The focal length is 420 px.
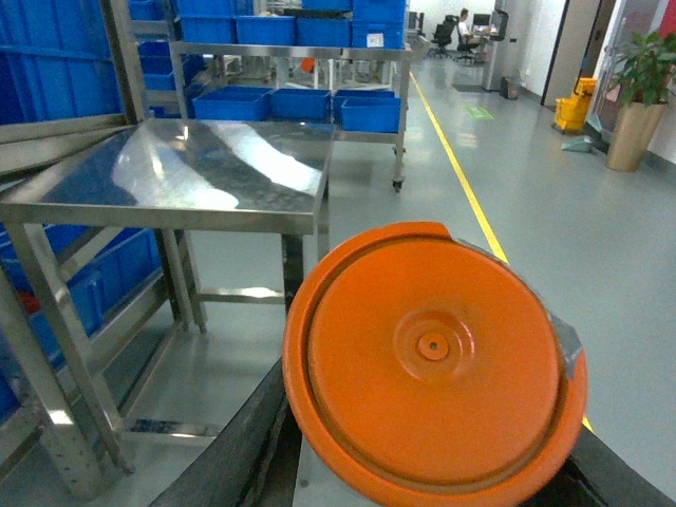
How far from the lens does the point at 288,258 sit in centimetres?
73.3

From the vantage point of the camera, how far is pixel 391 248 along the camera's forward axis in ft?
0.23

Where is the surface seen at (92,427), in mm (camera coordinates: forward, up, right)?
(1209, -468, -723)

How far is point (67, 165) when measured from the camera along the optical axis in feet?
2.77

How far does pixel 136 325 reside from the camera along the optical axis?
51.03 inches

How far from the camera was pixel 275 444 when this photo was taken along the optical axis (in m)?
0.07

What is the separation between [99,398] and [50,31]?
81.5cm

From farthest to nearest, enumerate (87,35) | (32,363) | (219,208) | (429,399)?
1. (87,35)
2. (32,363)
3. (219,208)
4. (429,399)

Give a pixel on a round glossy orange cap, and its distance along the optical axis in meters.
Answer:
(434, 364), 0.067 meters

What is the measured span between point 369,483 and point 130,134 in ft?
3.88

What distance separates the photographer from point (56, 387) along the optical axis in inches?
34.23

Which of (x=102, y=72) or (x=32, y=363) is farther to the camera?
(x=102, y=72)

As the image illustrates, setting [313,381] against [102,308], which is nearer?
[313,381]

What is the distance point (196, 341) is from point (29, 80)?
3.119 feet

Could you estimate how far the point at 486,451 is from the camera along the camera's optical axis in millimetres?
62

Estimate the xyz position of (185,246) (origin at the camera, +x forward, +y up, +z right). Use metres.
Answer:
(1.377, 0.055, -0.520)

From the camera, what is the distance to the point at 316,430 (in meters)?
0.06
